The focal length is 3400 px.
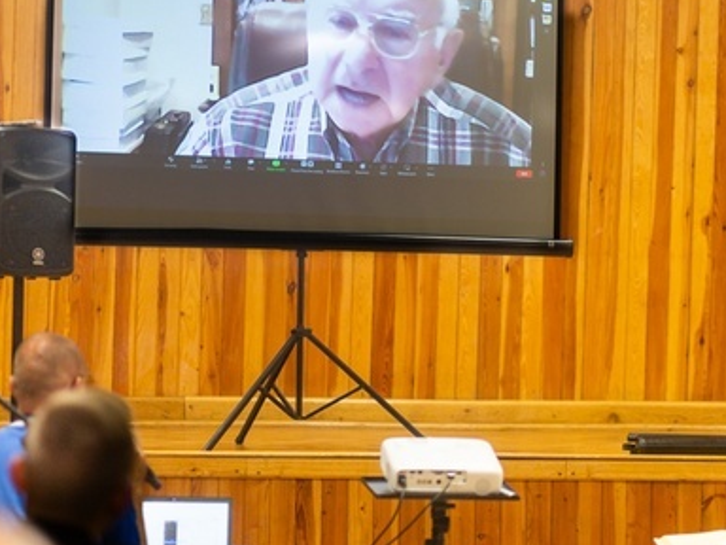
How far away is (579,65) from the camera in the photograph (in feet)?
45.7

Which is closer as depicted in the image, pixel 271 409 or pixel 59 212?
pixel 59 212

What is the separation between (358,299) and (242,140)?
1.09 m

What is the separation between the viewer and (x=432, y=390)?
13.9 meters

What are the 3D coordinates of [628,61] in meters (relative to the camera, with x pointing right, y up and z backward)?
(1.09, 0.87, -13.96)

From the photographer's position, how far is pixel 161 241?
12715mm

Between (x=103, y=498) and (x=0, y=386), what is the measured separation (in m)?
9.10

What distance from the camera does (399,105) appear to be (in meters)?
13.1

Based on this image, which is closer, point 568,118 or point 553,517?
point 553,517

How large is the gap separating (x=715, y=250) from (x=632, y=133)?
60 centimetres

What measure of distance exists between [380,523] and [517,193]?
2.03m

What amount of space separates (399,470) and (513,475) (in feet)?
7.66

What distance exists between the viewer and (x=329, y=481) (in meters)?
11.6

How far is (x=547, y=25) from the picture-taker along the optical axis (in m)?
13.2

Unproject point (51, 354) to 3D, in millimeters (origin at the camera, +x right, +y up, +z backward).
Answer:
(-676, -179, -7432)

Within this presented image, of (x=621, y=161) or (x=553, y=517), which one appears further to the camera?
(x=621, y=161)

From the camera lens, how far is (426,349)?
13.9 meters

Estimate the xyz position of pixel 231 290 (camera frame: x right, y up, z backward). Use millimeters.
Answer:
(-529, -72, -13733)

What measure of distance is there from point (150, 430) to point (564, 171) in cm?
211

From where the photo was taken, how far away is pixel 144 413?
1363 centimetres

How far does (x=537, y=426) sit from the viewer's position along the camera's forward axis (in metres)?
13.8
